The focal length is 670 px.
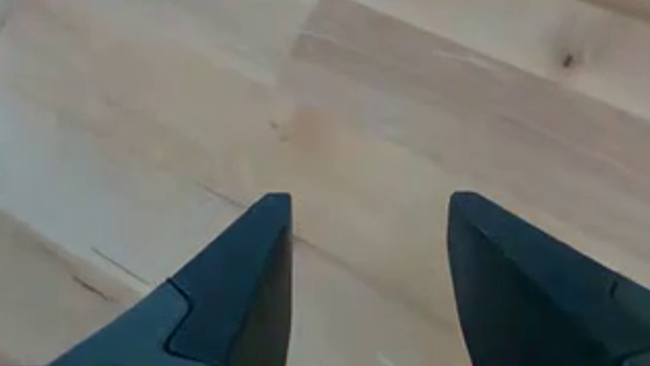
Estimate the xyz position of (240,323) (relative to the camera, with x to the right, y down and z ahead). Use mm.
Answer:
(-8, 13, 66)

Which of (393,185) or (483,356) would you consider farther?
(393,185)

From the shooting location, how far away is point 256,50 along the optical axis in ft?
0.843

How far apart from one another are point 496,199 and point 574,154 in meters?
0.031

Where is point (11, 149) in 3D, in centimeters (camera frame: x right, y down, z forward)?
(-12.7, -1.4, 27.1)

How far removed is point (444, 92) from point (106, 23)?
140 millimetres

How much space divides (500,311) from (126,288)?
19.3 cm

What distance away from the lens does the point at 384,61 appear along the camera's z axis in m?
0.247

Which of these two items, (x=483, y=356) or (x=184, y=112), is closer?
(x=483, y=356)

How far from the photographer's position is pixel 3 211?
268 millimetres

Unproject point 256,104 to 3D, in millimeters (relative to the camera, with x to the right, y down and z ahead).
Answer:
(-26, -30, 254)

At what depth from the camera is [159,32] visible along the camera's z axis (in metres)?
0.266

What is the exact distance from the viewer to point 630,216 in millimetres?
225

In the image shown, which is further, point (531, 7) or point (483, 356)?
point (531, 7)

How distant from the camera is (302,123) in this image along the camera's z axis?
0.820 ft

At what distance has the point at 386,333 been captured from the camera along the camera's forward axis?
0.771ft

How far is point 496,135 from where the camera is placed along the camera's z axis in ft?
0.775

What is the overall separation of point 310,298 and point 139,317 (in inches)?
6.96

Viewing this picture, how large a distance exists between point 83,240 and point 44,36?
8.8 centimetres

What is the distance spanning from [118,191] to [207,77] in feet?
0.182

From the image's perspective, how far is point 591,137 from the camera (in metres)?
0.230
